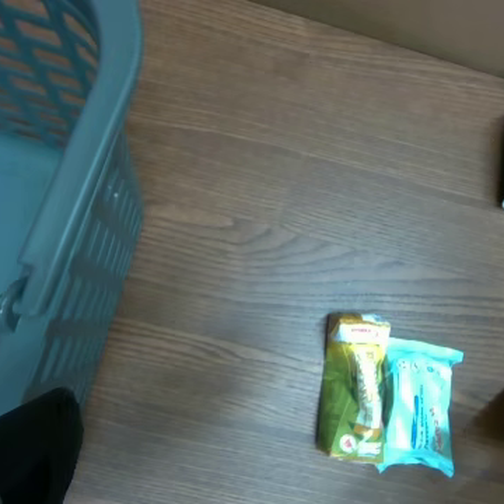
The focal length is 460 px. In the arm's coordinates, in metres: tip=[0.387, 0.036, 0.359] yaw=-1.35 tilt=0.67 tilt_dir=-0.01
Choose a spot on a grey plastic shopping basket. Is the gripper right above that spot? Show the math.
Grey plastic shopping basket: at (3, 200)
Spot straight below the gripper: (242, 356)
Gap right in the picture ≈ -0.231 m
Gap up in the picture ≈ 0.141 m
Picture right, in the arm's axes = (cos(yaw), sin(yaw)) = (cos(-1.35), sin(-1.35)) = (0.219, -0.976)
Picture up, in the arm's axes = (-sin(yaw), cos(yaw)) = (0.976, 0.219)
Move = gap right × picture right + gap up × picture up = -0.231 × (0.219, -0.976) + 0.141 × (0.976, 0.219) = (0.087, 0.256) m
Goal = tip + move = (0.387, 0.036) + (0.087, 0.256) = (0.474, 0.292) m
Distance to move = √(0.087² + 0.256²) = 0.270 m
Lined up (within 0.02 m)? 0.270 ≥ 0.02, so no
